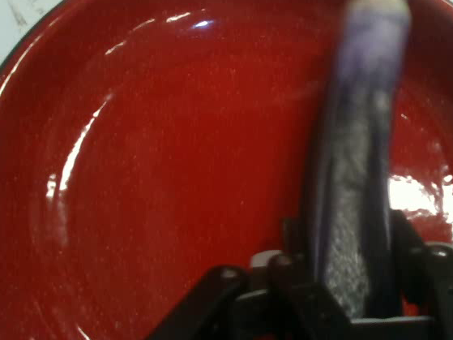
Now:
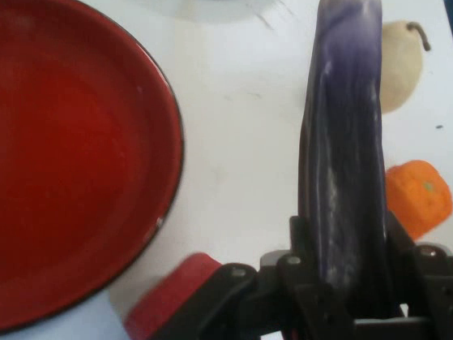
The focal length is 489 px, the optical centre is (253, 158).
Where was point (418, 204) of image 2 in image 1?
out of view
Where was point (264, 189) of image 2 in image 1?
out of view
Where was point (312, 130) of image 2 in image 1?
moved
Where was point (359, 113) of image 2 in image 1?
moved
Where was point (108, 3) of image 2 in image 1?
out of view
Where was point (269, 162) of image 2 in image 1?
out of view
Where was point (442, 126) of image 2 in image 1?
out of view
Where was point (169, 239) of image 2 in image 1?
out of view
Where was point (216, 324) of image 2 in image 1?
on the gripper
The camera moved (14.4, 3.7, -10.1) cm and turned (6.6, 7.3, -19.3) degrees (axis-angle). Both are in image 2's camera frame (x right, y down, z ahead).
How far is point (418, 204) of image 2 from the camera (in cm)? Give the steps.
In image 1: out of view, so can't triangulate
Estimated depth ≈ 36.8 cm
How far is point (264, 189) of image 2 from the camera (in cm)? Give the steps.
In image 1: out of view, so can't triangulate
Estimated depth ≈ 38.7 cm
